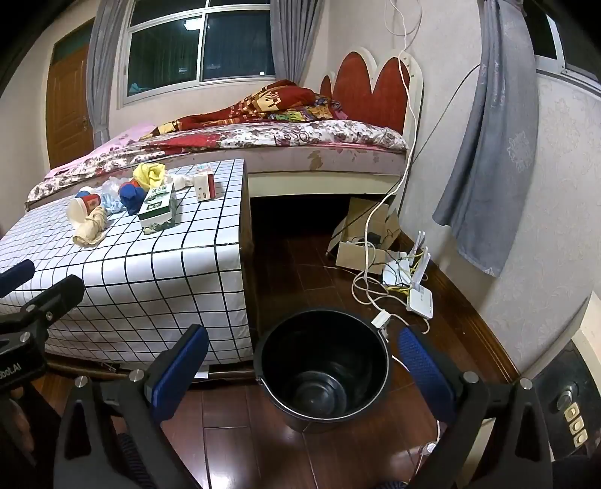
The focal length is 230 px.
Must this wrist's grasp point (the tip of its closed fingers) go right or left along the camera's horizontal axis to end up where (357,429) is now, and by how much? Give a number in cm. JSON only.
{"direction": "right", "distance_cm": 13.4}

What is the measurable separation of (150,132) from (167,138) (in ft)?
2.19

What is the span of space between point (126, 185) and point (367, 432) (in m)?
0.79

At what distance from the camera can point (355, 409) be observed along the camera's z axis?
0.29m

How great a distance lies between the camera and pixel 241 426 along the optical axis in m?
0.44

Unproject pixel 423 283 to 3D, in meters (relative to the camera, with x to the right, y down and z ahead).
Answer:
(0.515, 0.103, 0.888)

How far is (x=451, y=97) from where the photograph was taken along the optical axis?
23.63 inches

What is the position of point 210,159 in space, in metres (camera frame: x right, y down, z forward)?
(-0.328, -0.354, 0.721)

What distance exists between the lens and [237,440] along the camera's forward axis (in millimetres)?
409

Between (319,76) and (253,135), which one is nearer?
(253,135)

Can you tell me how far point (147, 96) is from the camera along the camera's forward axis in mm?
1437

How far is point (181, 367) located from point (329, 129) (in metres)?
0.94

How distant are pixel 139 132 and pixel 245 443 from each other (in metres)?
1.96

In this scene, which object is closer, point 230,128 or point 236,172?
point 236,172

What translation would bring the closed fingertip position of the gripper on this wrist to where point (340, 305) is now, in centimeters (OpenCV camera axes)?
(13.4, 12.7, 67.5)

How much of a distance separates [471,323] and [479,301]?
9.0 centimetres

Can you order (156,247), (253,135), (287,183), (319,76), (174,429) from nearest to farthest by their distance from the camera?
1. (156,247)
2. (174,429)
3. (253,135)
4. (287,183)
5. (319,76)

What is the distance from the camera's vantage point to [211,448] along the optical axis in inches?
14.87

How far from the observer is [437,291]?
2.777ft

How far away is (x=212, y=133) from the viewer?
0.75m

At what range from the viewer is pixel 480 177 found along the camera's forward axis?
45.4cm

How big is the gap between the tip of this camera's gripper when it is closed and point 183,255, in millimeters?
214

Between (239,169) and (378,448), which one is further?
(239,169)

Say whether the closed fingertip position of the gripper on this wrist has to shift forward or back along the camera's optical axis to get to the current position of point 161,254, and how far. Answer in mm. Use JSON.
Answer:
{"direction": "forward", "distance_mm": 136}

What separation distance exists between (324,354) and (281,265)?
1.631 ft

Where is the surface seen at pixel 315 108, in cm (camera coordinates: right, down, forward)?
(8.9, -103.9, 134.9)

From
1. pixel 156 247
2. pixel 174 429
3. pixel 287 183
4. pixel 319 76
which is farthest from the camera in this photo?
pixel 319 76
